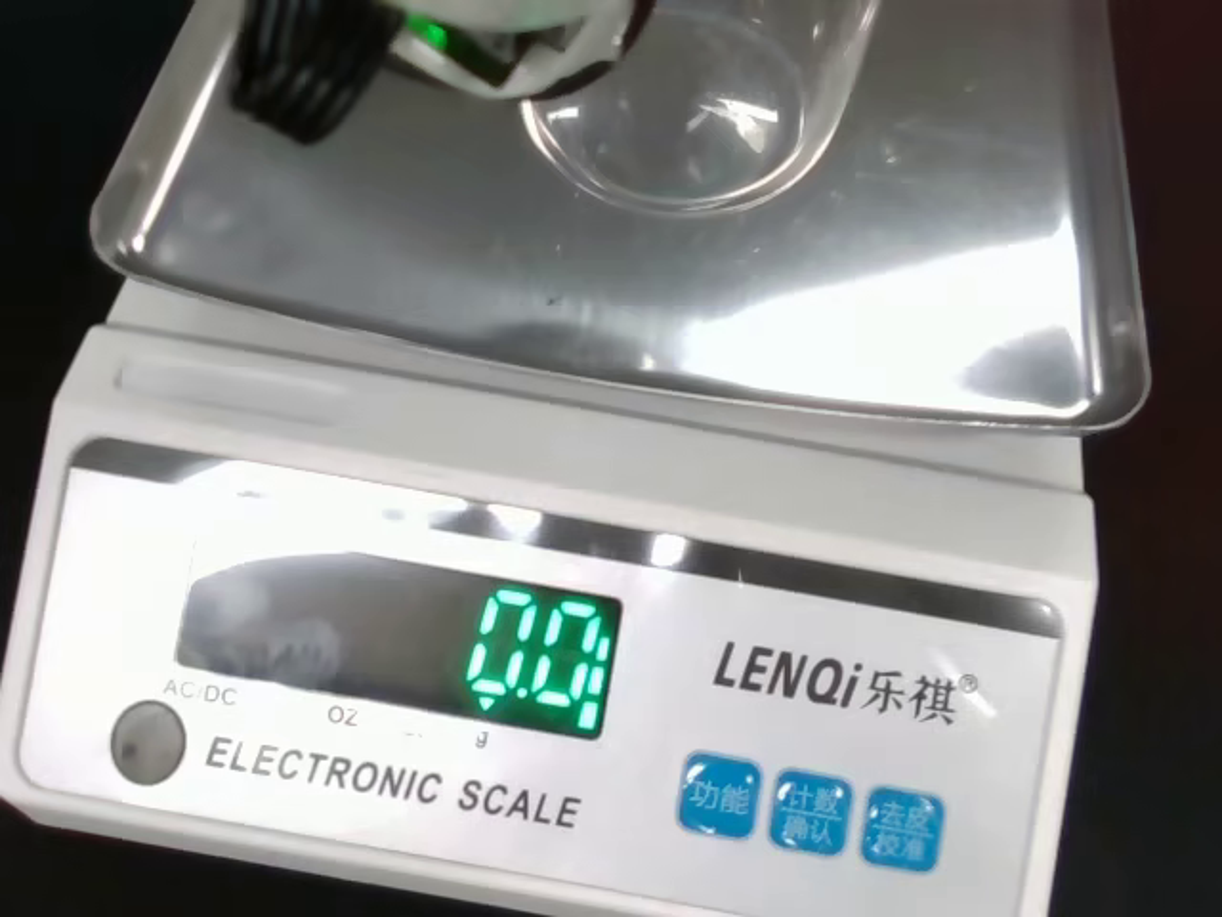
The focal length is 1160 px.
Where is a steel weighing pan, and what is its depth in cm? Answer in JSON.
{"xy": [957, 251], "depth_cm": 22.5}
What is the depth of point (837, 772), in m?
0.207
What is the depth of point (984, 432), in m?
0.222
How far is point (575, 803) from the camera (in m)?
0.207
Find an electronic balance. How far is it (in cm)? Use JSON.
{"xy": [592, 631], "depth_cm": 20.8}
